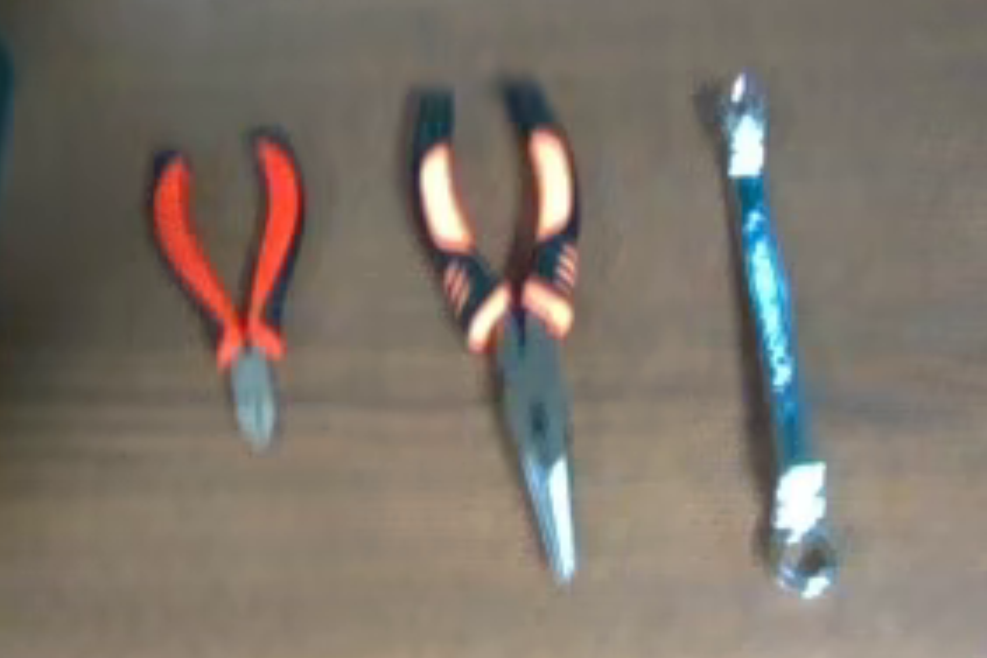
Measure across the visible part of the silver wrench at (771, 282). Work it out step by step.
Actual size: about 17.5 cm
Edge pixels: (748, 74), (807, 595)
Apparent size = sqrt((807 - 748)^2 + (595 - 74)^2) = 524 px
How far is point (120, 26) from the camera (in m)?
0.433
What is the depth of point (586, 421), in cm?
35.4
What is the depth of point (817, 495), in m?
0.340
